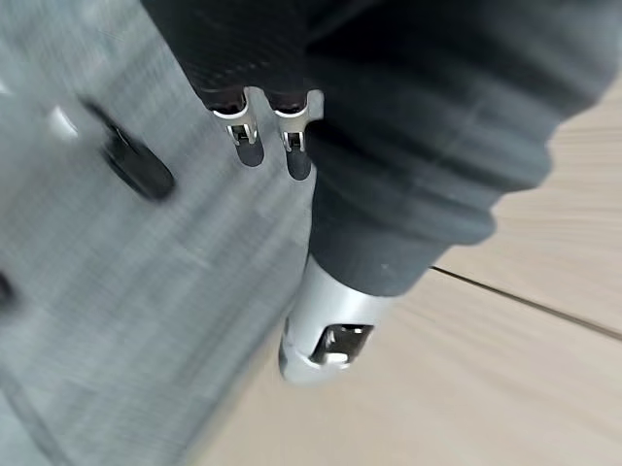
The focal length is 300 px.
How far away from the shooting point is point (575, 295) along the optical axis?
0.952 ft

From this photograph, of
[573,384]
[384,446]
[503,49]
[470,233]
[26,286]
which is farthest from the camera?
[26,286]

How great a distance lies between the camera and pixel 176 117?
54.2 cm

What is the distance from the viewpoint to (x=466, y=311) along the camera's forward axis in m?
0.355

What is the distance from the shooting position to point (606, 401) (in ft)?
0.839

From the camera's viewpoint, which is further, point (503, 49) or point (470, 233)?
point (470, 233)

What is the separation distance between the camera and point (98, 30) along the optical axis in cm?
46.9

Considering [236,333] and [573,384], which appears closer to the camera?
[573,384]

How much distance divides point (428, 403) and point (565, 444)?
12.1cm

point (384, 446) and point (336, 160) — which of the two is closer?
point (336, 160)

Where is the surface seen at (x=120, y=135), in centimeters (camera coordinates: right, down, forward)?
(-33.0, -19.1, 51.6)

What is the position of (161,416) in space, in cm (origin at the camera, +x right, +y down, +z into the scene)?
(-34.5, 37.5, 67.8)

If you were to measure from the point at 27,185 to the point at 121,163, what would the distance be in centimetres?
14.0

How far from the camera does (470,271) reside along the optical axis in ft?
1.202

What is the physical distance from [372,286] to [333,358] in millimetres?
32

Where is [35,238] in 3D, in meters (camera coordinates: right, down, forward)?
(-0.467, -0.017, 0.506)

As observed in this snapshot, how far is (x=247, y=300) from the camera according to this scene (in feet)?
2.271

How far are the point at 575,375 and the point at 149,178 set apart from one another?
2.108 ft

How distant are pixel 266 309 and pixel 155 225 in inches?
11.78

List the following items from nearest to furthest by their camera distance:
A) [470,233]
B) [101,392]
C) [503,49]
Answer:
[503,49] < [470,233] < [101,392]

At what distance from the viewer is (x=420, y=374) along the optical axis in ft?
1.181

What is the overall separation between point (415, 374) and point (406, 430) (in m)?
0.061

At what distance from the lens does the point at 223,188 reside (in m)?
0.607
